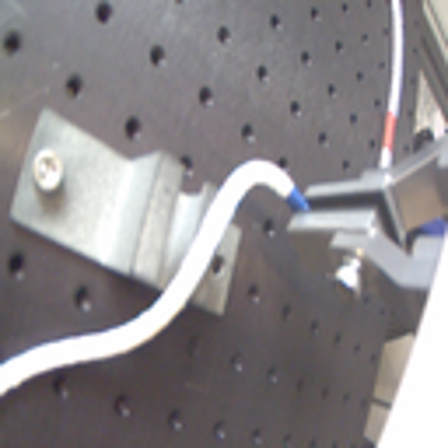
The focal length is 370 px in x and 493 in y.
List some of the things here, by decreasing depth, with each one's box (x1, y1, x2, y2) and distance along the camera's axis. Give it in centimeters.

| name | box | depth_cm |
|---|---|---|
| silver metal bracket | [10, 108, 242, 315] | 10.7 |
| silver screw | [32, 150, 63, 192] | 10.6 |

